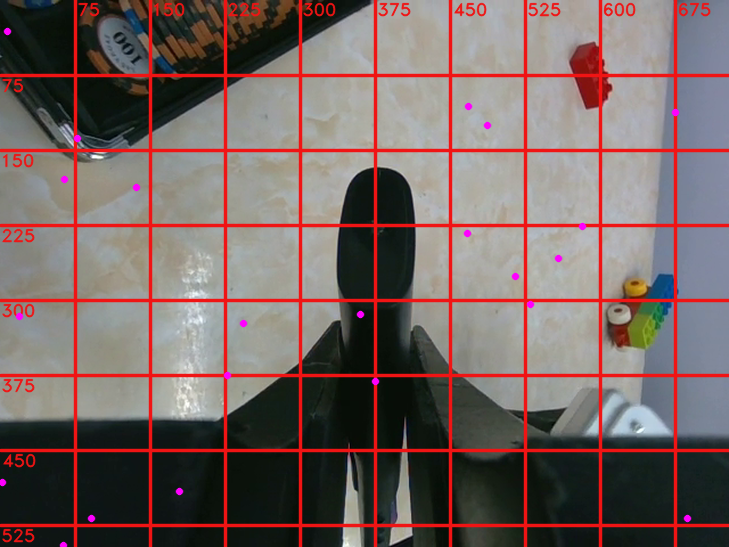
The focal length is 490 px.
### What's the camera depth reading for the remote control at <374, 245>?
roughly 9.8 centimeters

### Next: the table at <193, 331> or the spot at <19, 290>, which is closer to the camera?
the spot at <19, 290>

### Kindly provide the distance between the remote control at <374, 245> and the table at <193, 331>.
roughly 19.8 centimeters

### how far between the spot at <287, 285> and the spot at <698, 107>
roughly 79.3 centimeters

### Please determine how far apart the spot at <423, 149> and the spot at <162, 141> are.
roughly 20.0 centimeters

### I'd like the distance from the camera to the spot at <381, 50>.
roughly 34.6 centimeters

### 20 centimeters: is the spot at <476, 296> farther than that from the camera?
yep

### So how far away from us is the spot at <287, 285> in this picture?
roughly 30.7 centimeters

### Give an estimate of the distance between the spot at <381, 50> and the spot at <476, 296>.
roughly 22.0 centimeters

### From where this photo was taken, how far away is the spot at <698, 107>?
roughly 76.9 centimeters

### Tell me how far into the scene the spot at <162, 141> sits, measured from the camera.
roughly 25.1 centimeters

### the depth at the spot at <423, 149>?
roughly 38.1 centimeters

